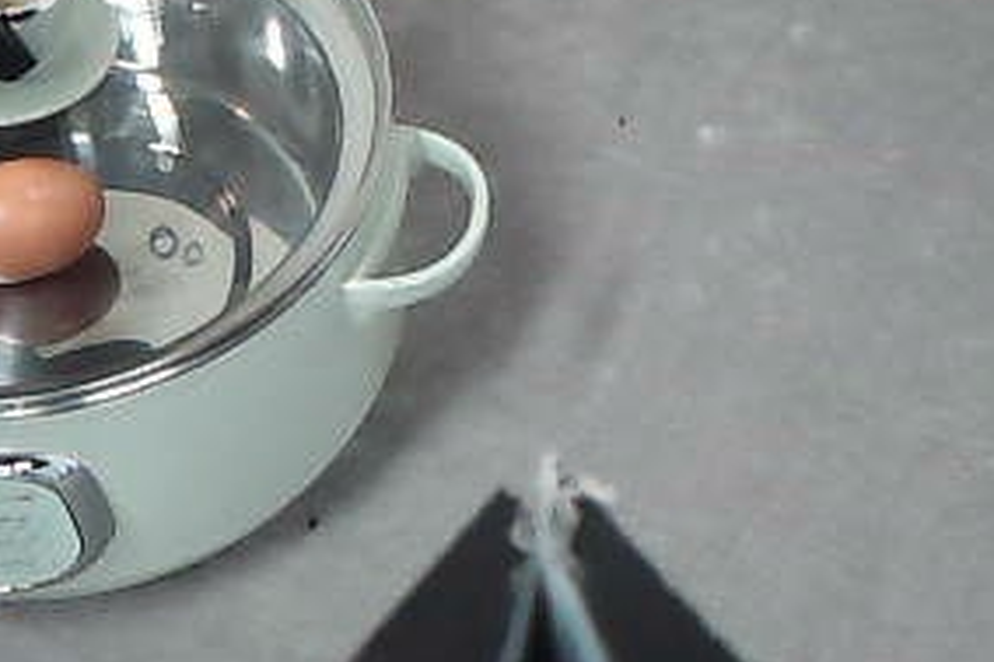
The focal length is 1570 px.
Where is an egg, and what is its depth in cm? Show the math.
Position in the image: (19, 218)
Edges: (17, 159), (17, 281)
Apparent span = 281 - 159 = 122 px
Physical span ≈ 4.5 cm
Distance = focal length × physical span / apparent span = 1570 × 4.5 / 122 = 57.9 cm
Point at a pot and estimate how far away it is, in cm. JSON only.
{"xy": [82, 429], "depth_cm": 45.4}
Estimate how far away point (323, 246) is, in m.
0.493
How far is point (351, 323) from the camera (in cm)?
51.0
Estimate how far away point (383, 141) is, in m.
0.514
